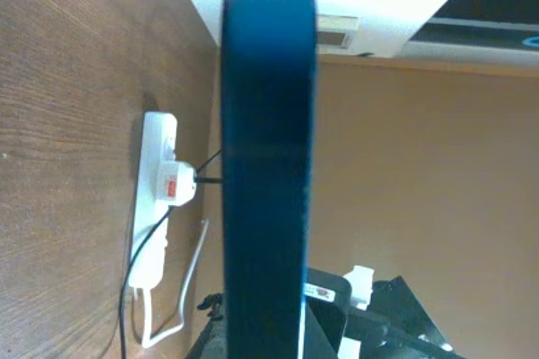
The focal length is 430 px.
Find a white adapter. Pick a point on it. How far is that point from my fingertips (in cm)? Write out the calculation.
Where the fingertips would meet: pixel (267, 317), depth ≈ 9.5 cm
White adapter: pixel (167, 174), depth ≈ 47.5 cm
Forward = object depth − fingertip depth = 47.5 − 9.5 = 38.0 cm
Right of the fingertips ≈ -11.5 cm
Down from the fingertips ≈ -2.5 cm
Distance = √(forward² + right² + down²) = √(38.0² + (-11.5)² + (-2.5)²) = 39.8 cm
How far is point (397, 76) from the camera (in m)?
0.895
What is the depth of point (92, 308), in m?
0.395
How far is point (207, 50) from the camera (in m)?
0.776
